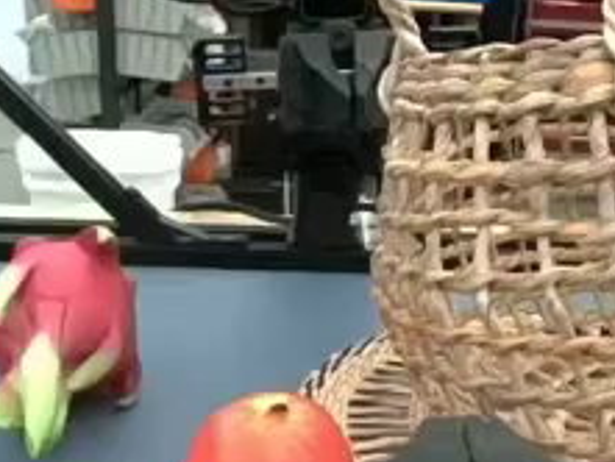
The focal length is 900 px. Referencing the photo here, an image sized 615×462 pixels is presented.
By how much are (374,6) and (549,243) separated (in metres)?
0.345

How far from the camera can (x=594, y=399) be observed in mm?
315

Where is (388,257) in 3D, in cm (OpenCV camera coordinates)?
(3.6, 1.2, 39.8)

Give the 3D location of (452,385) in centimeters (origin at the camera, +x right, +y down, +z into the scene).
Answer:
(6.0, 6.4, 36.5)

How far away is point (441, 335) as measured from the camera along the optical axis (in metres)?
0.358

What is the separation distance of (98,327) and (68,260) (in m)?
0.045

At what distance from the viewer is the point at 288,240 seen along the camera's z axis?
0.760 m

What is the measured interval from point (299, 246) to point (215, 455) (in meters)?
0.400

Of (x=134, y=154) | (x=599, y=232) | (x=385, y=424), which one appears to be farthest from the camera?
(x=134, y=154)

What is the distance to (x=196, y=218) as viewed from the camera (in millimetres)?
857

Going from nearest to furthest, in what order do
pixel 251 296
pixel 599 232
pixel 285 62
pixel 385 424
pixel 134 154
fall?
pixel 599 232, pixel 385 424, pixel 285 62, pixel 251 296, pixel 134 154

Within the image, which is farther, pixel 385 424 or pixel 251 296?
pixel 251 296

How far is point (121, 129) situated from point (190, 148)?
220 mm

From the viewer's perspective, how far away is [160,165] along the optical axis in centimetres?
249.4

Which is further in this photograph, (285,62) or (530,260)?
(285,62)

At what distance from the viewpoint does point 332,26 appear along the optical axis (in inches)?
24.03

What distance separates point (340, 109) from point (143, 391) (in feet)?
0.686

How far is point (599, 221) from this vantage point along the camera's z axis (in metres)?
0.309

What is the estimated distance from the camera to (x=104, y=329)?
474 millimetres

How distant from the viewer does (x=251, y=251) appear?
0.747 metres

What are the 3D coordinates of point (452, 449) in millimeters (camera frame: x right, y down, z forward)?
(15, 23, 91)

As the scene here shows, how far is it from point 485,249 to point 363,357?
0.801 feet

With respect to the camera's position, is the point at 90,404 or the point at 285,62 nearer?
the point at 90,404
